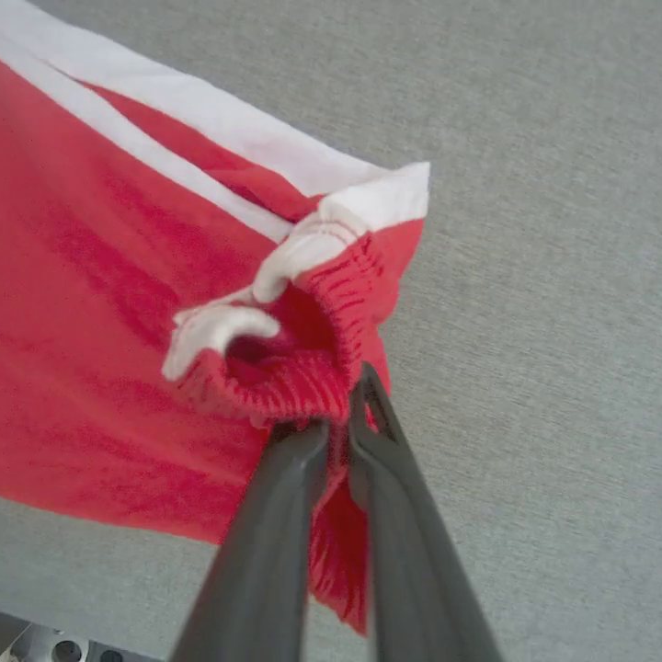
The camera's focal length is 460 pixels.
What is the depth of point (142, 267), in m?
0.167
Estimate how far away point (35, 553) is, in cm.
18.9
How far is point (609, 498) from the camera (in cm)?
19.2
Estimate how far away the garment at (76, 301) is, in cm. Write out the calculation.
True size ≈ 18.2 cm
Edge pixels: (6, 497), (161, 66)
Size in pixels = √((161 - 6)² + (497 - 66)²) = 458 px
Distance = focal length · true size / size in pixels = 460 · 18.2 / 458 = 18.3 cm
